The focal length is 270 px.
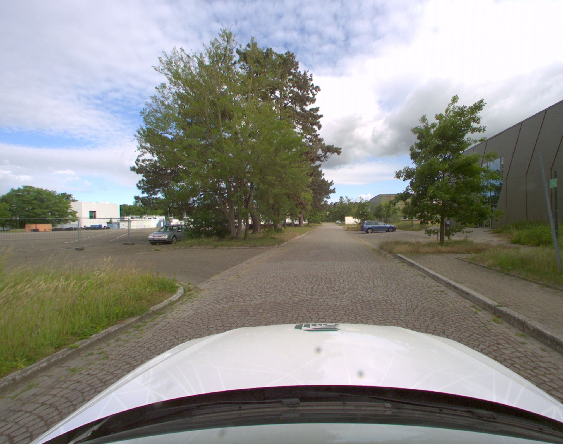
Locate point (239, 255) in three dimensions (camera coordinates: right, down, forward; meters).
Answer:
(-1.95, 1.62, 13.57)

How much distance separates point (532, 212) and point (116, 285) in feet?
85.3

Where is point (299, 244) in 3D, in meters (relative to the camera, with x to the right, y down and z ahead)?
(1.39, 1.59, 19.31)

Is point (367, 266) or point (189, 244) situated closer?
point (367, 266)

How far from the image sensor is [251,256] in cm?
1337

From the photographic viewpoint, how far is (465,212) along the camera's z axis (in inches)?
507

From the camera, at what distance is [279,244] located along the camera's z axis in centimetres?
1883

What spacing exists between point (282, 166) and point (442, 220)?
938 cm

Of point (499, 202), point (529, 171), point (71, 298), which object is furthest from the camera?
point (499, 202)

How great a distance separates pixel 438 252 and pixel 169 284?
32.6 ft

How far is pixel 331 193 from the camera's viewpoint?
58392 mm

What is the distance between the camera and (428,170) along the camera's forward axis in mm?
11628

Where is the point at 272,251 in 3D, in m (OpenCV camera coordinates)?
(-0.47, 1.67, 15.65)

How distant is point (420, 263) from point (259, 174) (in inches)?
407

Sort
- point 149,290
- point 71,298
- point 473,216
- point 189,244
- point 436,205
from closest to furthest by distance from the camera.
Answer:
point 71,298
point 149,290
point 473,216
point 436,205
point 189,244

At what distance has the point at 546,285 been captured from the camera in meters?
4.94

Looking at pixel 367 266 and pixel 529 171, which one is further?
pixel 529 171

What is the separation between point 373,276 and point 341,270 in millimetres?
1336

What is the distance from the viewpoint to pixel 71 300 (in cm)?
468

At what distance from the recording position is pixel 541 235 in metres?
12.0

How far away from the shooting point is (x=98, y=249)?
19.3m

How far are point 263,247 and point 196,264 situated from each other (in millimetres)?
6563

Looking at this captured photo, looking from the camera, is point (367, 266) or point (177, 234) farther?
point (177, 234)
